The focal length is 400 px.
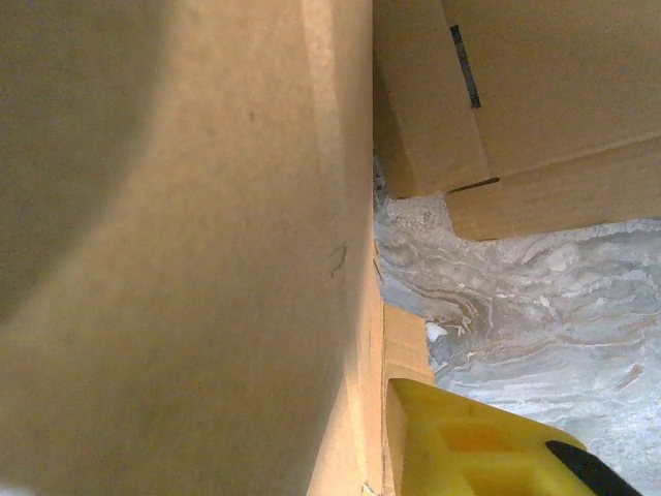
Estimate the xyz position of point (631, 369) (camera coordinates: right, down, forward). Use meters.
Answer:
(0.205, 0.083, 0.274)

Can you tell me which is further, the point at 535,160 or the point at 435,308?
the point at 435,308

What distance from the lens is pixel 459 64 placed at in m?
0.28

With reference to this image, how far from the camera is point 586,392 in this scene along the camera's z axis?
29.8 centimetres

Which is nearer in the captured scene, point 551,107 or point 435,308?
point 551,107

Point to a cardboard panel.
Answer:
[186,258]

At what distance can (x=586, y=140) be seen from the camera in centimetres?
24.8

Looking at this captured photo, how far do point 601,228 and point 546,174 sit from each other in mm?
50

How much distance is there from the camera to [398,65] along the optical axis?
12.00 inches

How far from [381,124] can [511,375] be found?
0.24 metres

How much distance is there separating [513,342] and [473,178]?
138 mm

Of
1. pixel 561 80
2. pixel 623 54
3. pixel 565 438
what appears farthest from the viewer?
pixel 561 80

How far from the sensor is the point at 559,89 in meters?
0.25

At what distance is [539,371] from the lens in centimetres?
31.8

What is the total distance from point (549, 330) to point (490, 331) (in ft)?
0.15

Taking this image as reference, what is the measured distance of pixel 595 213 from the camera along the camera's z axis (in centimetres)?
26.1

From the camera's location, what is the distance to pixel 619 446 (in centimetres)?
29.3

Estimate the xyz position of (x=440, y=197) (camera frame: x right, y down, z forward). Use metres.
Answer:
(0.090, -0.042, 0.334)
